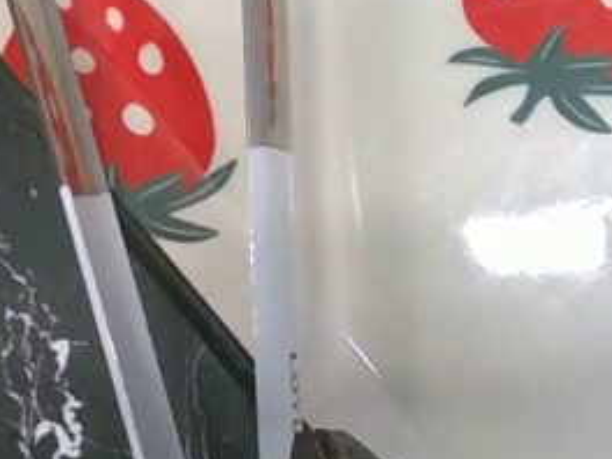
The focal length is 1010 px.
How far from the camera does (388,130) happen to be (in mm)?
237

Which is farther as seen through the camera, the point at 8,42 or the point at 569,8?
the point at 8,42

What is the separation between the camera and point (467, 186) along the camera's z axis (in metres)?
0.231

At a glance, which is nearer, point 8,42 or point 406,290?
point 406,290

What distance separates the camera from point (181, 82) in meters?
0.253

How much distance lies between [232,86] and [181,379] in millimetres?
75

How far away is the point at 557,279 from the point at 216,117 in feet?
0.292

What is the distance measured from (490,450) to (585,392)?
2.4cm

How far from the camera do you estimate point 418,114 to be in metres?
0.234

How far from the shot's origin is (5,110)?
0.273 m

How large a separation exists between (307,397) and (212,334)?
0.089 ft

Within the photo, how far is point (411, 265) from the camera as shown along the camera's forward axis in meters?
0.234

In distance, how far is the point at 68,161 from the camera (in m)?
0.245

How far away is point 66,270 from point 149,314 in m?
0.028

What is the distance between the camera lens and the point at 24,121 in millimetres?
271

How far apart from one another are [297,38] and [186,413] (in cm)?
9.7

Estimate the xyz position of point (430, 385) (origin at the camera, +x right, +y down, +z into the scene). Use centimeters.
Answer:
(2.8, 3.6, 23.2)

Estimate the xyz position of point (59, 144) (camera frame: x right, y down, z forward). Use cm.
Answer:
(-6.1, -2.1, 24.5)

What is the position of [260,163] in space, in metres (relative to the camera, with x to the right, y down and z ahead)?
(-0.011, -0.015, 0.238)

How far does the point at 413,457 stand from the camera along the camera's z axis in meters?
0.231
